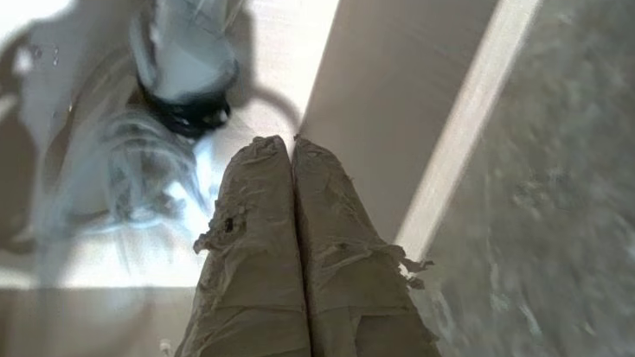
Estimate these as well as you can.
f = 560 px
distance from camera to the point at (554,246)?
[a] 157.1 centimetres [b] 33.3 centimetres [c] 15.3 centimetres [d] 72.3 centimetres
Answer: [b]
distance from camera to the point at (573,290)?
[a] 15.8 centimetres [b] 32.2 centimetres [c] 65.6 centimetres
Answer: [b]
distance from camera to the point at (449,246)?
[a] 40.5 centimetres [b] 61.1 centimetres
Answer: [a]
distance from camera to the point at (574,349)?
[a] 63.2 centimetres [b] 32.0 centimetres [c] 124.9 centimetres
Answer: [b]
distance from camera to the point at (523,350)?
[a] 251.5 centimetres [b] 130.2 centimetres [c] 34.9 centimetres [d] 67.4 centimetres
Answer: [c]
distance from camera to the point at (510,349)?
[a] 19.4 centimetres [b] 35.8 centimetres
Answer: [b]
